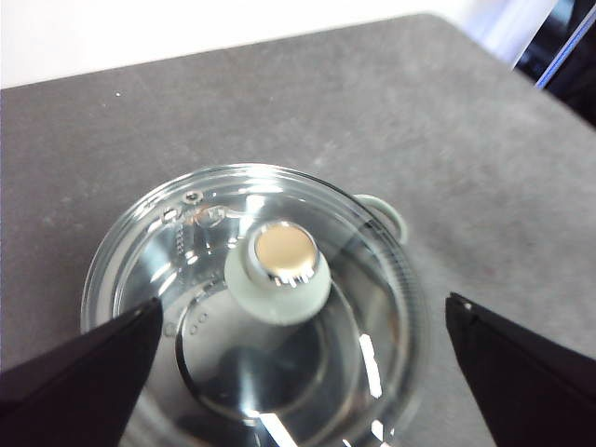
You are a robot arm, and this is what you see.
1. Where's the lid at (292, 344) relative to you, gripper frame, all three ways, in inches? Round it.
left: 0, then down: 7, then forward: 9
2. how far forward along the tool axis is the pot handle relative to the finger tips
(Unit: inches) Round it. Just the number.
11
